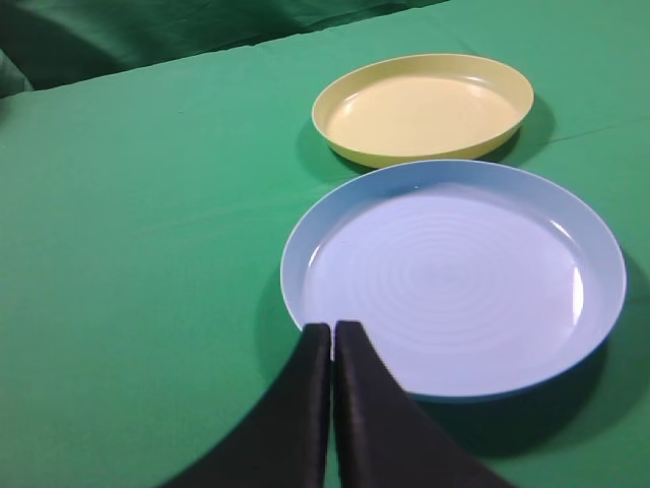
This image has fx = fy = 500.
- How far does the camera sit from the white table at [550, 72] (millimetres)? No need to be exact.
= not in this picture
- Estimate the distance that separates the surface at [459, 235] and the light blue plate at [598, 305]. [millimetres] No need to be exact.
= 97
